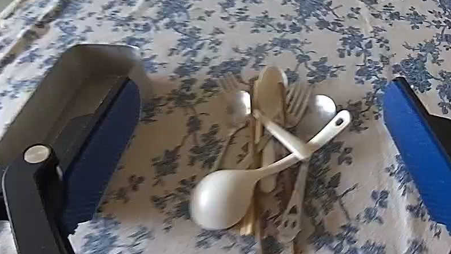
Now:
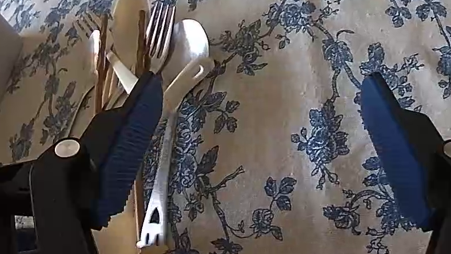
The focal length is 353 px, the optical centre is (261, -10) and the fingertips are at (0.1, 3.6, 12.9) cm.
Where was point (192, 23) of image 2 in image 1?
[325, 98]
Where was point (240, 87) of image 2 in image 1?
[352, 140]
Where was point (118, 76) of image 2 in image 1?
[267, 127]
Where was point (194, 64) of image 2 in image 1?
[325, 123]
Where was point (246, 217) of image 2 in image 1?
[360, 212]
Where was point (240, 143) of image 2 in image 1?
[355, 171]
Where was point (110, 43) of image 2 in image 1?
[255, 102]
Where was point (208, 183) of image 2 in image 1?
[335, 193]
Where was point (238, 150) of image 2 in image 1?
[354, 175]
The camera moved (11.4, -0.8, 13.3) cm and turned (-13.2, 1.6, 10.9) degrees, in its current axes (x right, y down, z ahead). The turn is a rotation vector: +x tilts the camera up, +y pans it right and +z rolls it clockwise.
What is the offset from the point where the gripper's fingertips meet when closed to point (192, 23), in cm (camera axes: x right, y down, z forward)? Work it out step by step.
In image 1: (325, 98)
Lens distortion: small
Corrected for the turn = (325, 98) rotated by (13.2, -1.6, -10.9) degrees = (324, 1)
Shift in x = 324 − 192 = 132 px
Pixels from centre = 324 − 261 = 63 px
Depth = (focal length × move right − pixels from centre × move ahead) ÷ shift = (353 × 11.4 − 63 × 13.3) ÷ 132 = (4024.2 − 837.9) ÷ 132 = 3186.3 ÷ 132 = 24.1 cm
Right of the camera = (x − centre x) × depth ÷ focal length = (192 − 261) × 24.1 ÷ 353 = -4.7 cm
Down from the camera = (y − centre y) × depth ÷ focal length = (23 − (-10)) × 24.1 ÷ 353 = 2.3 cm
From the fingertips = (right, down, depth) − fingertips = (-4.7, 2.3, 24.1) − (0.1, 3.6, 12.9) = (-4.8, -1.3, 11.2) cm
Between the fingers? no
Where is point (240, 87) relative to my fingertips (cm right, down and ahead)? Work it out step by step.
In image 1: (352, 140)
Lens distortion: too large to triangulate
Estimated depth ≈ 21.5 cm
Right of the camera ≈ -1.3 cm
Down from the camera ≈ 6.1 cm
From the fingertips = (right, down, depth) − fingertips = (-1.3, 6.1, 21.5) − (0.1, 3.6, 12.9) = (-1.4, 2.5, 8.6) cm
Between the fingers? no
